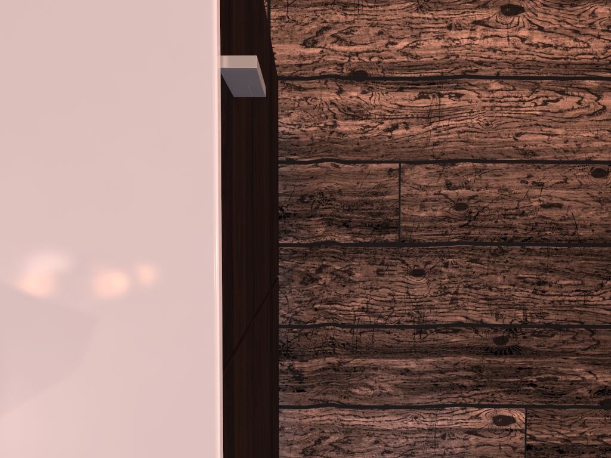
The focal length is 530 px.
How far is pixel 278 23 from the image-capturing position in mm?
1228

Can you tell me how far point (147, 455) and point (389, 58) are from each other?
112cm

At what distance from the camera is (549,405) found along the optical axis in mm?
1260

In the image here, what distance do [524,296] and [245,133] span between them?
99 centimetres

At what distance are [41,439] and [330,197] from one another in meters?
0.97

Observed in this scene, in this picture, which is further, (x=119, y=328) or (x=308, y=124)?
(x=308, y=124)

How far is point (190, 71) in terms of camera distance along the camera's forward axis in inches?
11.5

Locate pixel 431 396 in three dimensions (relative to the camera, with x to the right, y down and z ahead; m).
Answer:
(0.30, 0.35, 1.26)

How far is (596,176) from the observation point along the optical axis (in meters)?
1.23

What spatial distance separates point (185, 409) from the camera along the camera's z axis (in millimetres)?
302

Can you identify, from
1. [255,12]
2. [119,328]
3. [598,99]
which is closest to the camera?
[119,328]

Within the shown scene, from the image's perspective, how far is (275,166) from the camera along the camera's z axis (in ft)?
2.95

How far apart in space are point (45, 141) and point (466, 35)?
45.4 inches

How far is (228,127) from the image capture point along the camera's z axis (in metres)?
0.35

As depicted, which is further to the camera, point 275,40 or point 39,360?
point 275,40

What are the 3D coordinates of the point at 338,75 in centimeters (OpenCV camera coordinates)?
(8, -41, 123)

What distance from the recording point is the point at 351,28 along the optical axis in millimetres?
1228

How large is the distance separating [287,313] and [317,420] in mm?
269

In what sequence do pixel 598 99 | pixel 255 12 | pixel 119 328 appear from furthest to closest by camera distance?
pixel 598 99, pixel 255 12, pixel 119 328

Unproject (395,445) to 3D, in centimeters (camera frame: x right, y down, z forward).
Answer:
(22, 47, 127)

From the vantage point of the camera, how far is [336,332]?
49.0 inches

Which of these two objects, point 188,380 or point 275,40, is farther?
point 275,40

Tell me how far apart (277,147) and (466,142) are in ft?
1.66
